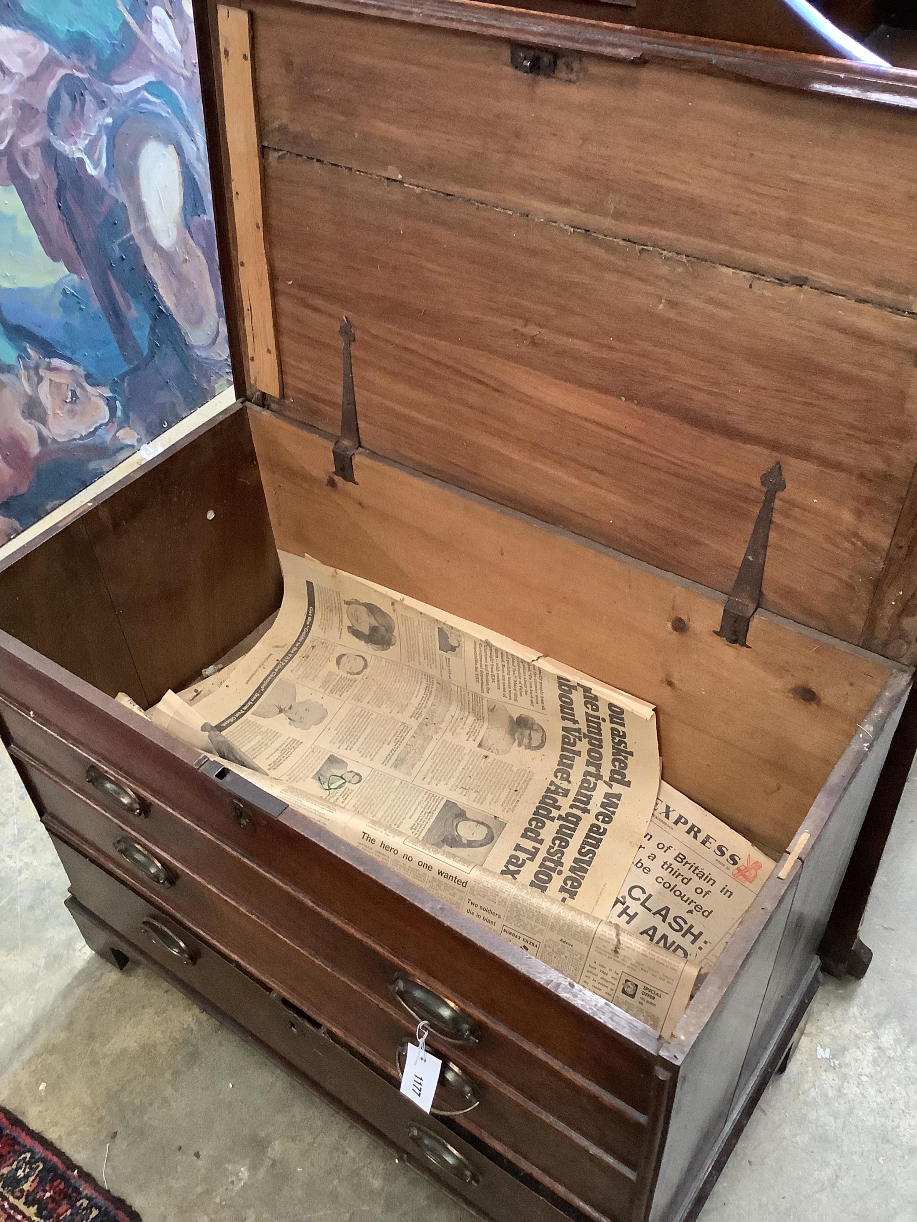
Along the viewing direction, how far away is the auction lot tag at x=421, y=1072?
1.5 m
Distance of the drawer front at x=330, y=949 from the lens?
1.5 m
Could you check if the oval brass handle plate at x=433, y=1010 is closer to the camera than 1.1 m? Reply YES or NO.
NO
What distance separates the spot at pixel x=238, y=627 from the drawer front at x=330, y=949?
0.8 m
Tell me how far into the scene the wooden plank at x=592, y=623 sits, measured from the camera.
1.9 m
Quick one: the spot at pixel x=238, y=627 or the spot at pixel x=569, y=305, which is farther out from the camera?
The spot at pixel x=238, y=627
Depth reading at the spot at pixel x=238, y=288?
2.0 m
Judging from the image, how far is the auction lot tag at x=421, y=1072 from the wooden plank at x=592, y=623?
0.7 m
